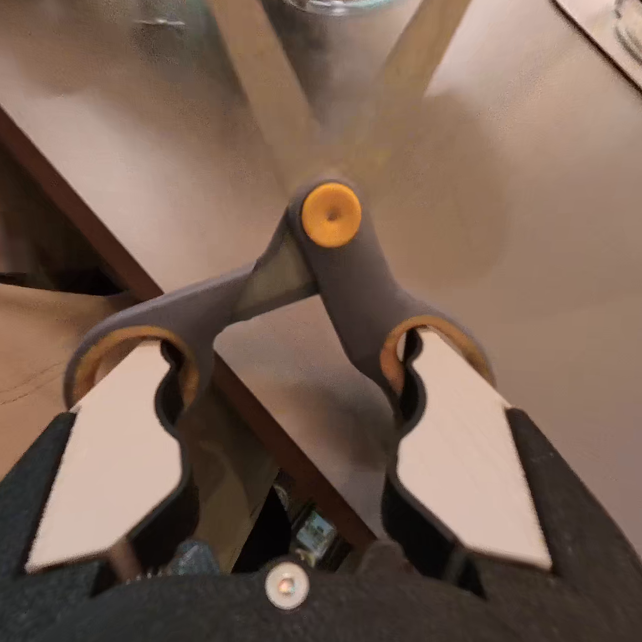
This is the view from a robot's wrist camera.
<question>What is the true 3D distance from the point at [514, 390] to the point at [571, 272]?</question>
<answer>10.7 centimeters</answer>
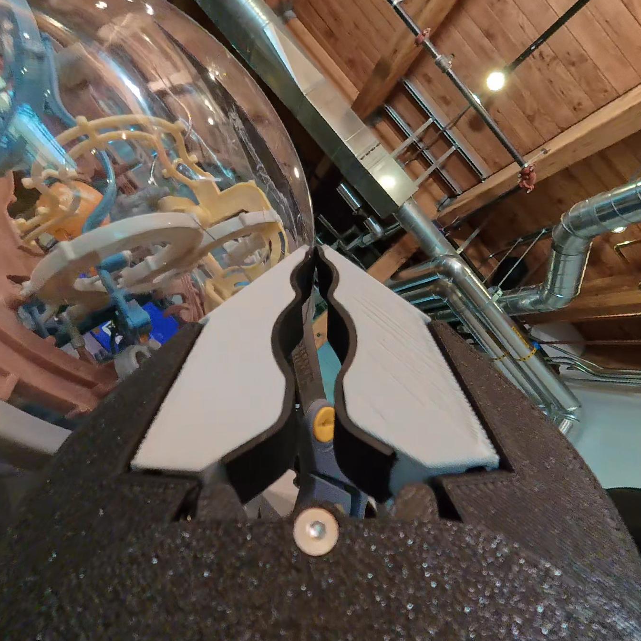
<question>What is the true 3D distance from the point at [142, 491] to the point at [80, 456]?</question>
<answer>1.4 centimeters</answer>
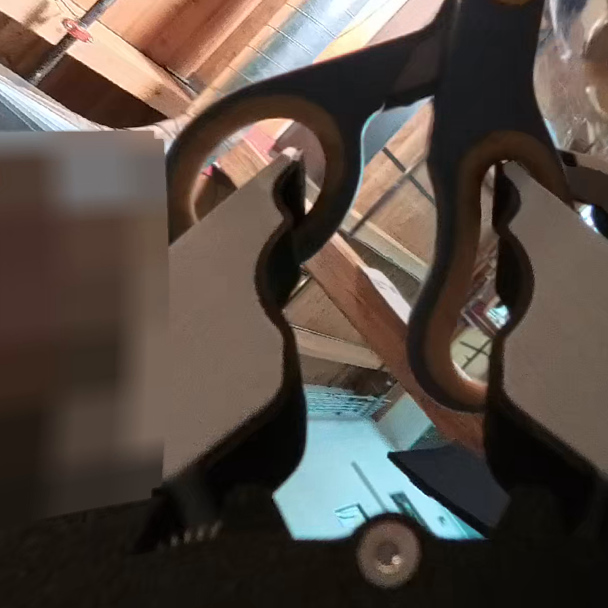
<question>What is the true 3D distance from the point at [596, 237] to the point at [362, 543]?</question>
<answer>6.9 centimeters</answer>
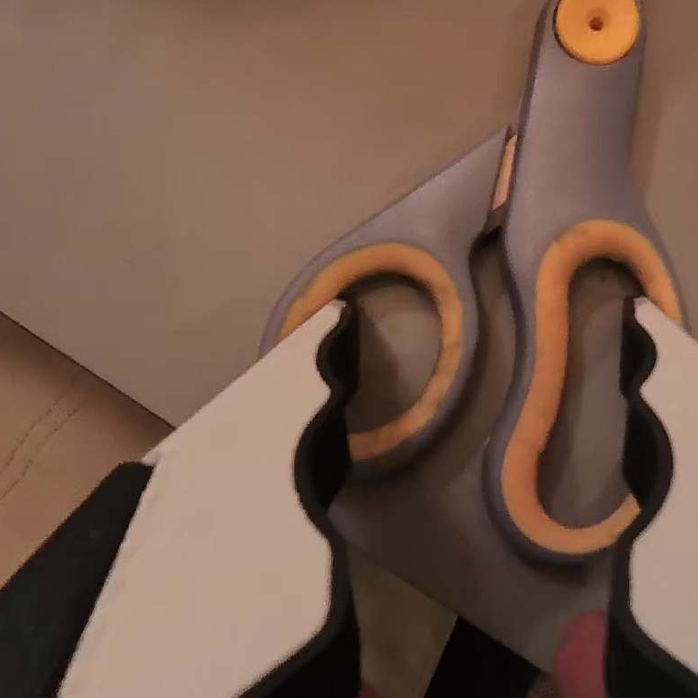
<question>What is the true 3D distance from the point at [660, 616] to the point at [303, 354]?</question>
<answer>6.9 centimeters</answer>
